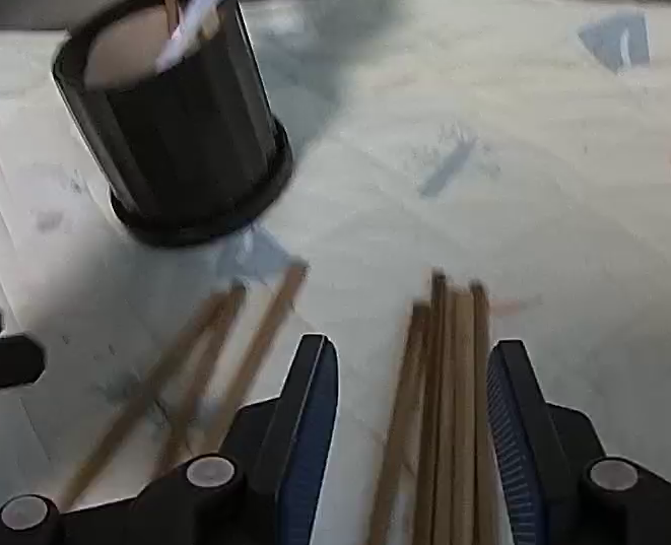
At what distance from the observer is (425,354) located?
0.27 metres

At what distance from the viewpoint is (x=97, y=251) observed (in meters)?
0.35

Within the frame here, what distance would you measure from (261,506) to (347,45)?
370mm

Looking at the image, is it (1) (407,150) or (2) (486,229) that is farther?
(1) (407,150)

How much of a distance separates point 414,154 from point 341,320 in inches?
4.47

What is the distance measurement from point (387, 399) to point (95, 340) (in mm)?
158

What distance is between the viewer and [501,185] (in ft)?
1.06

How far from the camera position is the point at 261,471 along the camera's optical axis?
8.5 centimetres

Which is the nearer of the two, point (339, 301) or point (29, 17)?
point (339, 301)

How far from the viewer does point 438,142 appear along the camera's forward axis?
0.35 meters

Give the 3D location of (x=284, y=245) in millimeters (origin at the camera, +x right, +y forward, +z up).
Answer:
(-27, 330, 14)

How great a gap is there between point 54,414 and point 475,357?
0.21 metres

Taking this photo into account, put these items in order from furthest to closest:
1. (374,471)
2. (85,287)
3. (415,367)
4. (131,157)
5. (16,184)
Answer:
(16,184)
(85,287)
(131,157)
(415,367)
(374,471)

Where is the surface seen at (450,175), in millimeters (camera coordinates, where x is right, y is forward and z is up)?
(63, 336, 53)

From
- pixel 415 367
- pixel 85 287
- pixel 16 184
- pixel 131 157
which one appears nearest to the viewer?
pixel 415 367

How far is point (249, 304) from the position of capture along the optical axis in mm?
311

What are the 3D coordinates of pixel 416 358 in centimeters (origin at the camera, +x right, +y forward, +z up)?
(3.5, 27.0, -3.8)

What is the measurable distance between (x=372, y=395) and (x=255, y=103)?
0.16 m

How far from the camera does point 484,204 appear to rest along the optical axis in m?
0.32

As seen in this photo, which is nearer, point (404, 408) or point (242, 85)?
point (404, 408)

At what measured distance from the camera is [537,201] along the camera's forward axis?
312 millimetres

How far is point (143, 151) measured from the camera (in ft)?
0.96

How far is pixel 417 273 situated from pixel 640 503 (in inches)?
9.08
